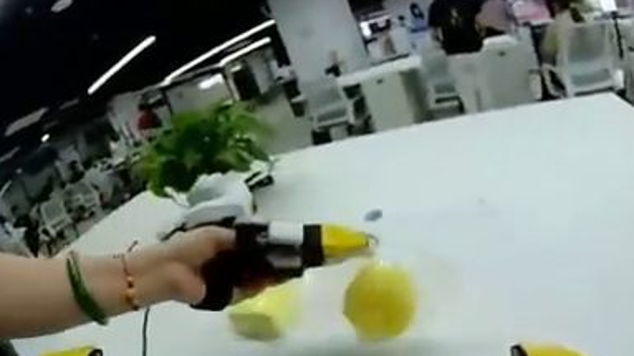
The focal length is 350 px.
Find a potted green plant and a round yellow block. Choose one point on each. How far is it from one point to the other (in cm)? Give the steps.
Potted green plant: at (212, 139), depth ~ 85.3 cm
Round yellow block: at (381, 292), depth ~ 32.6 cm
Offset across the image ~ 39.1 cm
Depth offset = 85.3 - 32.6 = 52.7 cm
Total distance = sqrt(offset across the image**2 + depth offset**2) = sqrt(39.1**2 + 52.7**2) = 65.6 cm
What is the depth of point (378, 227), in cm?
63.3
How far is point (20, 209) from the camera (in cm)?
445.4
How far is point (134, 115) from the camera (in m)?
5.346
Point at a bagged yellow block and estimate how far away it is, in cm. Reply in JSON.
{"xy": [264, 317], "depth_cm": 45.6}
